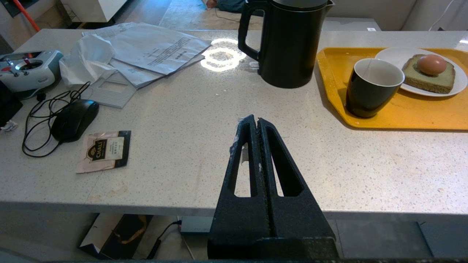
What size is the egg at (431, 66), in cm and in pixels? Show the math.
Actual span ~ 4.9 cm
Opposite edges: (431, 54), (431, 75)
Span in the image = 75 - 54 = 21 px
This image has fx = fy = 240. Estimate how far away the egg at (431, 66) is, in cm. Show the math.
Depth = focal length * actual span / span in the image = 240 * 4.9 / 21 = 56.0 cm
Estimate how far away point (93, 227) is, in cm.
93.9
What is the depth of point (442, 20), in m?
1.681
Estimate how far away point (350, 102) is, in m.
0.492
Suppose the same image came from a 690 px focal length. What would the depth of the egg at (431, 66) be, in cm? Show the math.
Depth = focal length * actual span / span in the image = 690 * 4.9 / 21 = 161.0 cm
